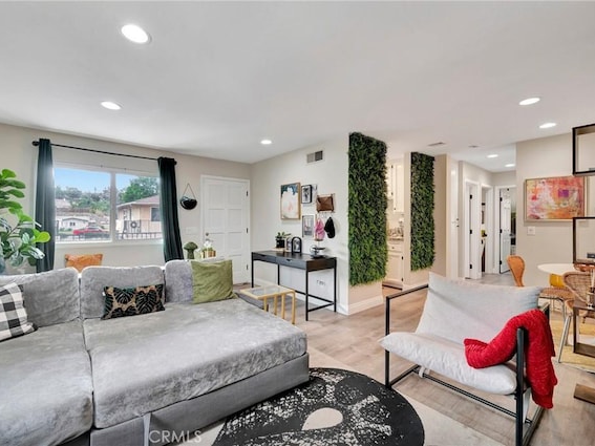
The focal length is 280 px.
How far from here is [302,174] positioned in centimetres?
473

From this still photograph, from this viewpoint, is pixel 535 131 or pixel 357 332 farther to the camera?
pixel 535 131

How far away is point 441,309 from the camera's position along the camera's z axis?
7.83 feet

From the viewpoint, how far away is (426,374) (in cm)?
243

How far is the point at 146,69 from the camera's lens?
219cm

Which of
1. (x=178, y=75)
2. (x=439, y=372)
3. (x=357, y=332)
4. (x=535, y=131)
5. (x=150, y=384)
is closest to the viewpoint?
(x=150, y=384)

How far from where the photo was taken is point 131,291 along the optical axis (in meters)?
2.52

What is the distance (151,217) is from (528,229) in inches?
235

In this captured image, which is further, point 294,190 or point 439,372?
point 294,190

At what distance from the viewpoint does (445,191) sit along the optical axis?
5557 millimetres

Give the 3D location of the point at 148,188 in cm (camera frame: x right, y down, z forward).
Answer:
(-252, -58, 466)

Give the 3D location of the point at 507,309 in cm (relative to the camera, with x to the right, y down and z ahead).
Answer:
(147, 61, 209)

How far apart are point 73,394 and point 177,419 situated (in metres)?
0.56

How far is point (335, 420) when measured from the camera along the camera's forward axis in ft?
6.04

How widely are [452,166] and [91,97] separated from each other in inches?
234

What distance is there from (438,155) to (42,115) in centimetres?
607

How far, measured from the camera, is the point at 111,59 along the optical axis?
6.65ft

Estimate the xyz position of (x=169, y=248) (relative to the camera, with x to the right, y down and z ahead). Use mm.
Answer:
(-2162, 423, 4673)

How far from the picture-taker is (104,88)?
2474mm

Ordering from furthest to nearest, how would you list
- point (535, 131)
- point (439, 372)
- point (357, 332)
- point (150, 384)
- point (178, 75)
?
point (535, 131) > point (357, 332) > point (178, 75) > point (439, 372) > point (150, 384)

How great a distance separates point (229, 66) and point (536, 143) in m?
4.63

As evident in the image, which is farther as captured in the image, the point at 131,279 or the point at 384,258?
the point at 384,258

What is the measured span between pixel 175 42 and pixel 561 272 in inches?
159
